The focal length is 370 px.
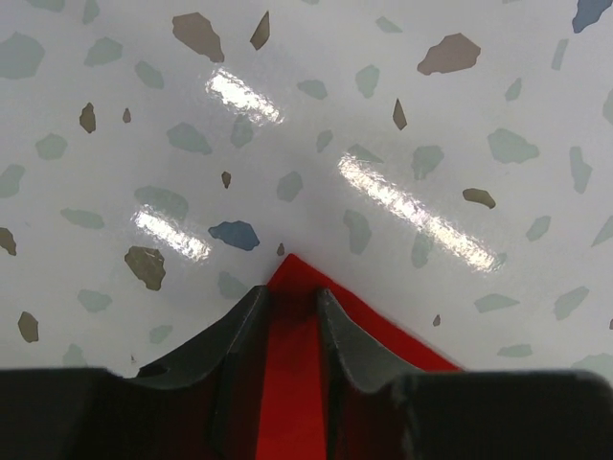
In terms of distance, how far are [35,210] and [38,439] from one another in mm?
144

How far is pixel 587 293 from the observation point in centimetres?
15.6

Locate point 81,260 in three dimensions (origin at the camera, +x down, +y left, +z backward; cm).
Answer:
(1.1, 9.2, -14.8)

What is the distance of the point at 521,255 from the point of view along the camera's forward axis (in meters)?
0.151

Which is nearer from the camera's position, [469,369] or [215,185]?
[215,185]

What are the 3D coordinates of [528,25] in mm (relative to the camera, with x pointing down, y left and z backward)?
(-74, -77, -131)

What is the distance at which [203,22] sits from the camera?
0.423 feet

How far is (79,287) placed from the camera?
151mm

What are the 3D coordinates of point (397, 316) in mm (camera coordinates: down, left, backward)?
(35, -36, -156)

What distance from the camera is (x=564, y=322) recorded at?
15.9 cm

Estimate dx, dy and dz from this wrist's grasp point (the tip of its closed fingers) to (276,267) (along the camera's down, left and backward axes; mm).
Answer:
(-10, 6, -2)

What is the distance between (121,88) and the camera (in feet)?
0.438

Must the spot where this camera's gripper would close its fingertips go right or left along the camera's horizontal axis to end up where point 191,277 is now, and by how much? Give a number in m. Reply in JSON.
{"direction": "left", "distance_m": 0.041}

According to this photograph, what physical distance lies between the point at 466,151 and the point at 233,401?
11.8 cm

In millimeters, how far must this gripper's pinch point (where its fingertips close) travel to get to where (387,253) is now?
41

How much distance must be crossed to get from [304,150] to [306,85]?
0.023 meters

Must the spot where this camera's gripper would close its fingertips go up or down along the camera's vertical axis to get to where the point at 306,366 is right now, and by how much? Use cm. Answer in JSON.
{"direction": "down", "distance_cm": 3.2}

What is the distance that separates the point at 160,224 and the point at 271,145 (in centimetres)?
5.3

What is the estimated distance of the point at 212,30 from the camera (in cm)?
13.0

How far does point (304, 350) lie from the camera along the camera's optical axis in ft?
0.515

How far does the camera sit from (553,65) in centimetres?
13.4

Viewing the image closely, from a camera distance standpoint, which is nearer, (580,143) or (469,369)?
(580,143)

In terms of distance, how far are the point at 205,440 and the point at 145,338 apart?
0.111 meters

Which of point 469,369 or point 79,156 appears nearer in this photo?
point 79,156

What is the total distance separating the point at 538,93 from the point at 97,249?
0.588 feet
